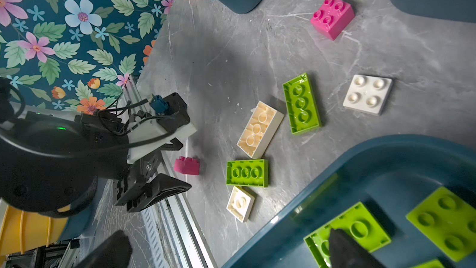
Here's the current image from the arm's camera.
Which way must the camera pan, left or right, for the white lego at (368, 91) to arrive at the middle of the frame? -> right
Which direction, left or right, must x grow across the image so that the white lego at (368, 91) gets a smaller x than the square green brick at (248, 172)? -> left
Suppose a haze effect is added that grows stronger toward the top of the picture; which of the white lego at (368, 91) or the square green brick at (248, 172) looks hazier? -> the white lego
